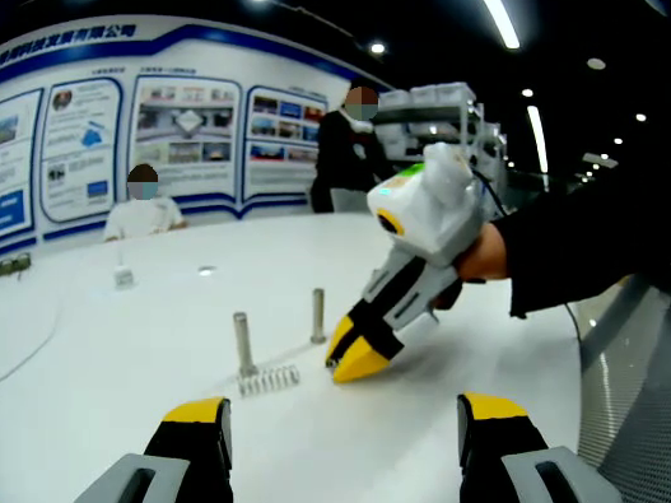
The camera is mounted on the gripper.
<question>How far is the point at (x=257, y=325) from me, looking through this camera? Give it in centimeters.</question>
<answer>Looks like 30.0cm.</answer>
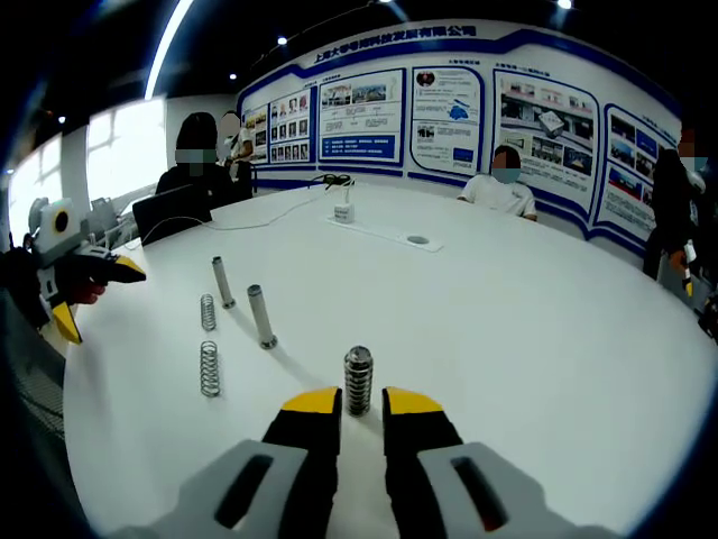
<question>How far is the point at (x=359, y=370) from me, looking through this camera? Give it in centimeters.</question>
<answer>Looks like 11.4cm.</answer>
